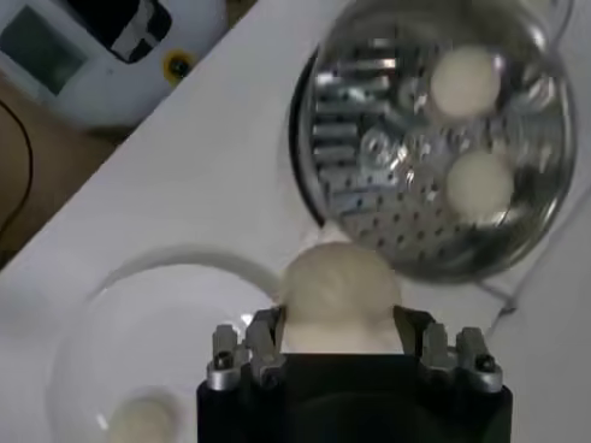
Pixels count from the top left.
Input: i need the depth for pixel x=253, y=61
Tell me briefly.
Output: Around 21.5 inches.
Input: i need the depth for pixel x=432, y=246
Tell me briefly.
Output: Around 17.1 inches.
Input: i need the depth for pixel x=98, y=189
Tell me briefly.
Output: Around 20.2 inches.
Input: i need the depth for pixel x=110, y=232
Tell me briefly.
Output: Around 20.4 inches.
